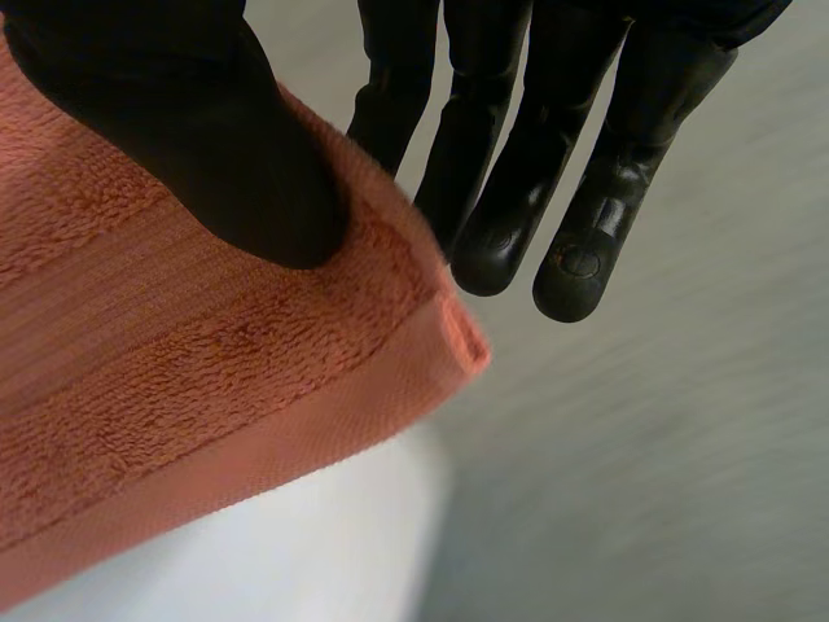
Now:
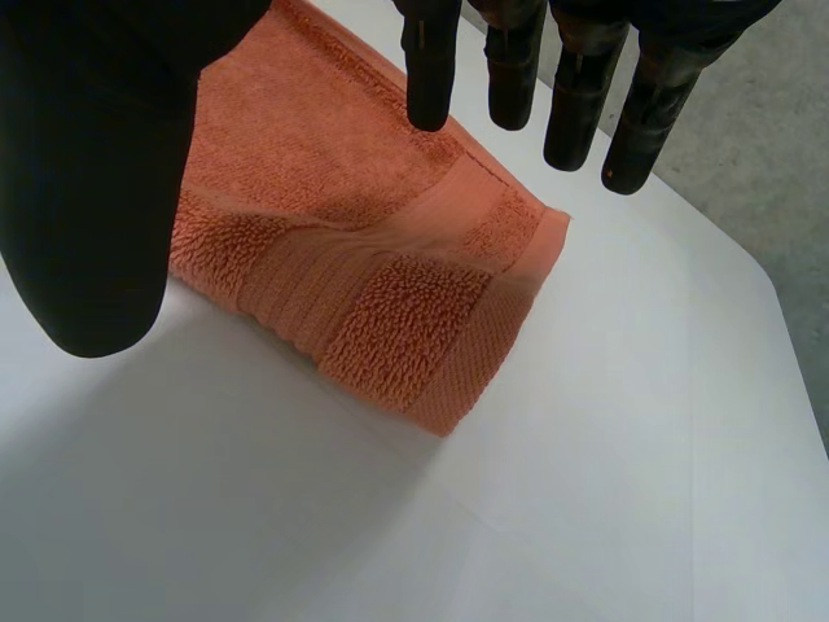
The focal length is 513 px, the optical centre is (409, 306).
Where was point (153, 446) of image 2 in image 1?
out of view
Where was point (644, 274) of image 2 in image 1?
[292, 503]
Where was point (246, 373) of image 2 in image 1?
out of view
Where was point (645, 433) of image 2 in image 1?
out of view
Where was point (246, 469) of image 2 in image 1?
out of view
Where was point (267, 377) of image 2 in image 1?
out of view
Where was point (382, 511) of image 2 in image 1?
out of view
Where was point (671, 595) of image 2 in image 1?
out of view
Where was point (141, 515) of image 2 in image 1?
out of view
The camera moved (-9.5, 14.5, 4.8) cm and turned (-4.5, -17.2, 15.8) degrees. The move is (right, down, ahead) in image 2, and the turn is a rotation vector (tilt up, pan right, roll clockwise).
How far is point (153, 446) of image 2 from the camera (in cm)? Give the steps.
Match in image 1: out of view, so can't triangulate
Depth ≈ 12.5 cm
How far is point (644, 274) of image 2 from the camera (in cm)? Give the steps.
Match in image 1: (292, 503)
Lens distortion: small
With the camera's turn undone = (292, 503) rotated by (4.5, 17.2, -15.8) degrees = (498, 460)
Shift in y = 460 - 274 = 186 px
Pixels from centre = 460 - 306 = 154 px
Depth = (focal length × move down - pixels from centre × move ahead) / shift = (513 × 14.5 - 154 × 4.8) / 186 = (7438.5 - 739.2) / 186 = 6699.3 / 186 = 36.0 cm
